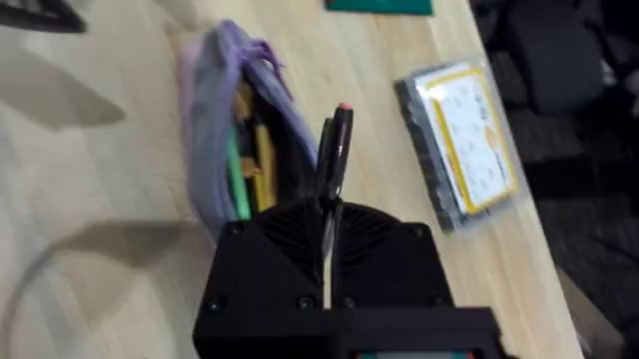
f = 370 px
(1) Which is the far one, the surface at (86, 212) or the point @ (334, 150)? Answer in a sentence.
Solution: The surface at (86, 212) is further away.
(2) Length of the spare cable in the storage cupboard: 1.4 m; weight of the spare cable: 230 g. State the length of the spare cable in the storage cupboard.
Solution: The spare cable is 1.4 m long.
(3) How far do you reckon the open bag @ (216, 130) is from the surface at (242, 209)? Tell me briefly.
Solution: Around 3.3 inches.
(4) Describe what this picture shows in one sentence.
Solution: A black gripper is seen from above a table, with an open grey and purple pouch holding pen-like items on the left and a clear plastic case with a yellow-bordered white label on the right.
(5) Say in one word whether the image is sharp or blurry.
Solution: Blurry
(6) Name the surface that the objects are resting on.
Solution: They are on a light wood-look tabletop.
